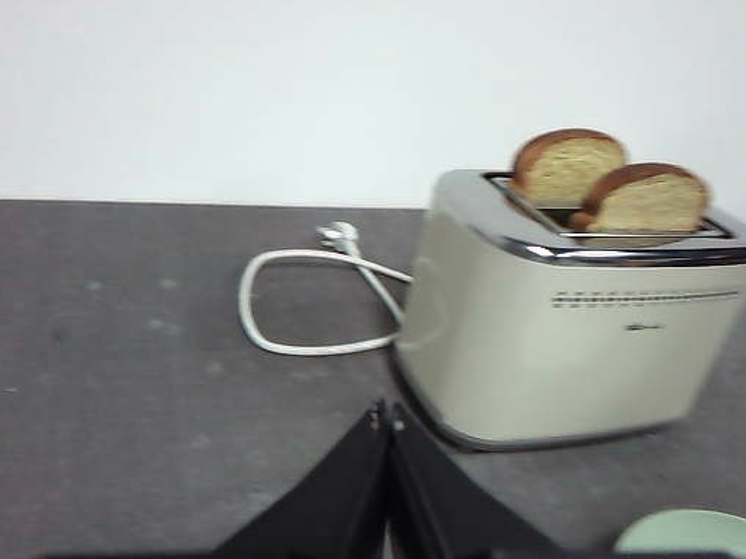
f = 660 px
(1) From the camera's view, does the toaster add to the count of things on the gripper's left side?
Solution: no
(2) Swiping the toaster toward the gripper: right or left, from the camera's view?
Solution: left
